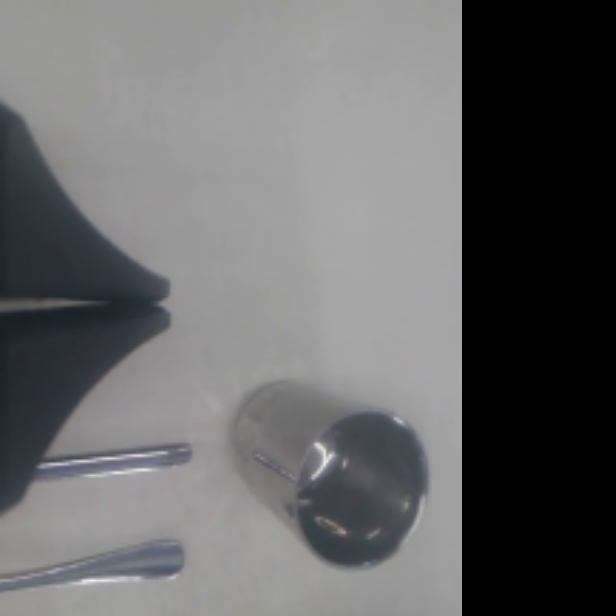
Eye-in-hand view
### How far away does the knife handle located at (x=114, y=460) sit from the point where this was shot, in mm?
246 millimeters.

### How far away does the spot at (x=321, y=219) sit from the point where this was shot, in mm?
298 millimeters.

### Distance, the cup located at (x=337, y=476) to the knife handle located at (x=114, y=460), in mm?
124 millimeters.

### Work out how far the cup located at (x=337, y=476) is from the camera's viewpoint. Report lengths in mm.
273 millimeters.

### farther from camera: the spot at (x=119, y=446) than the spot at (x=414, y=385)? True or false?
False.

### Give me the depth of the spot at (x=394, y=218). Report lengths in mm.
321 millimeters.

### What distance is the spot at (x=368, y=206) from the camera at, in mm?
313 millimeters.

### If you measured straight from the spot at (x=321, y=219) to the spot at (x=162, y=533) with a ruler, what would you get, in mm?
204 millimeters.

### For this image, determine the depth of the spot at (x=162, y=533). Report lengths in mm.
259 millimeters.

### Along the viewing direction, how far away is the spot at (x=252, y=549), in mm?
281 millimeters.

